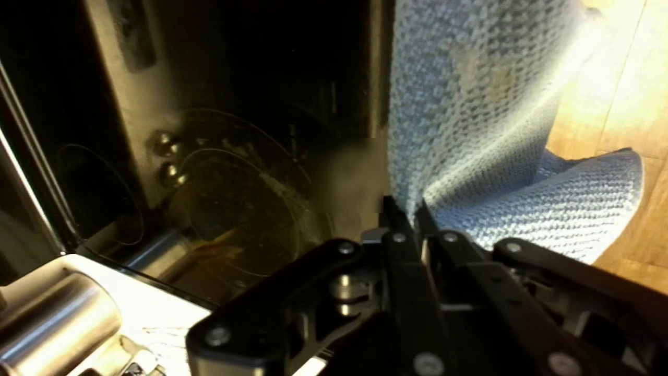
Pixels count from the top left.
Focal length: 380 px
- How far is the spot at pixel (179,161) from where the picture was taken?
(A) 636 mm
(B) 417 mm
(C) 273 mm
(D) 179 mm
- B
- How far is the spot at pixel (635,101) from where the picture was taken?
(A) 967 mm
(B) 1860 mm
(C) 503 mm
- A
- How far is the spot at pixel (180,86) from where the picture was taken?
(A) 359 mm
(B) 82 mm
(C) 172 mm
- A
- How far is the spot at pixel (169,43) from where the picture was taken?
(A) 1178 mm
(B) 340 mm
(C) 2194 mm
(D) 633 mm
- B
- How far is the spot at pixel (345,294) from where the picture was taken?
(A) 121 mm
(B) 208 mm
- A
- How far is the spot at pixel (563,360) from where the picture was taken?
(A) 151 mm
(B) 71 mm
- B
